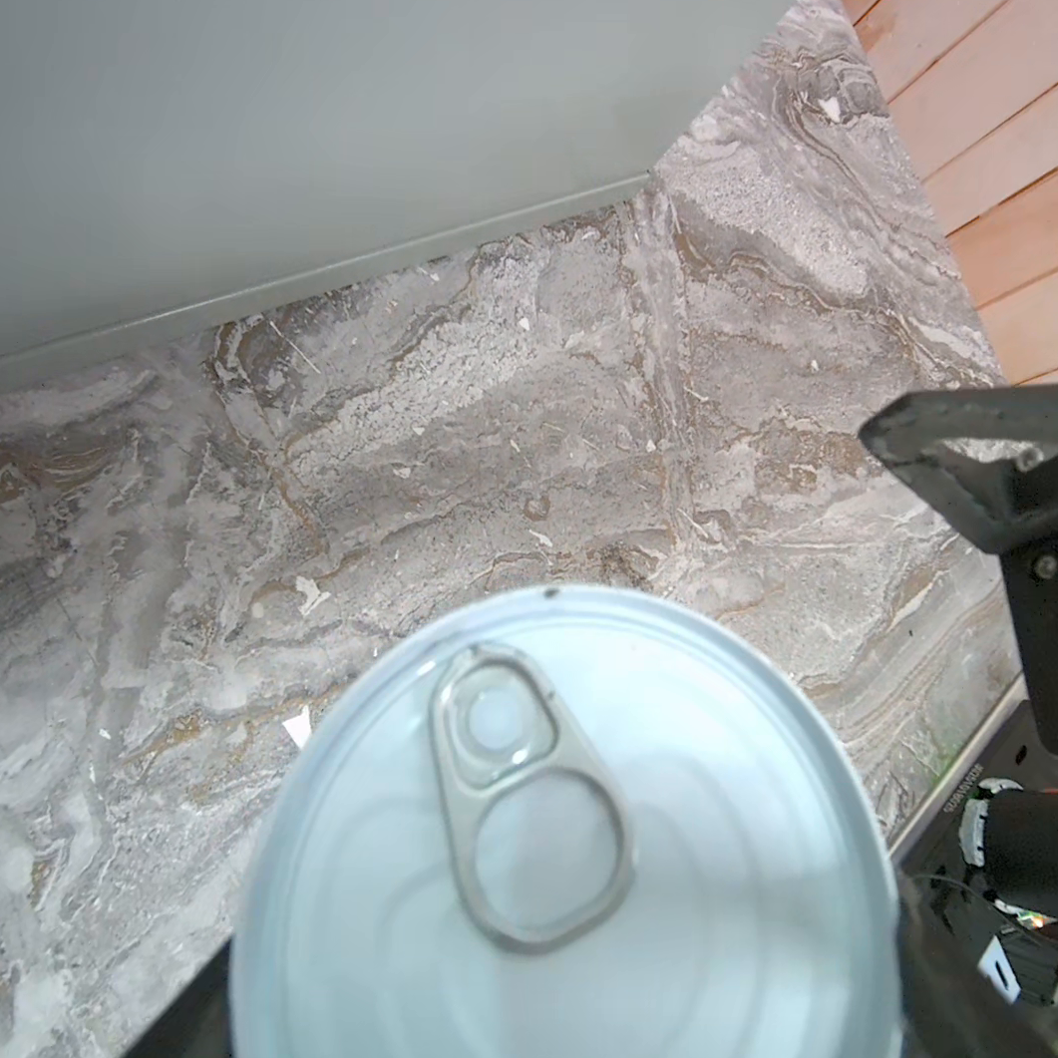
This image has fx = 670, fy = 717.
- Set the gripper width for the silver pull-tab lid: how wide is it, in cm? Number only.
= 2.0
